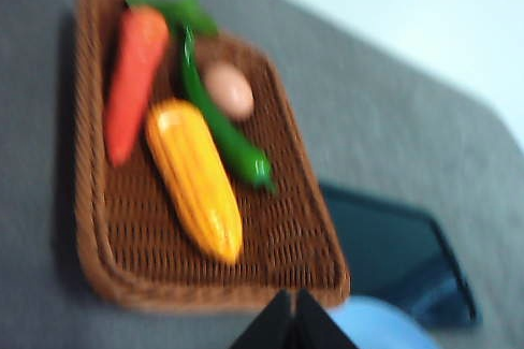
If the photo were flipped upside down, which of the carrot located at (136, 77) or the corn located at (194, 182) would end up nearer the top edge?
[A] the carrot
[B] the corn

[B] the corn

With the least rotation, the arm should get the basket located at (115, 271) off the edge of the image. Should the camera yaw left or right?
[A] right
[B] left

[A] right

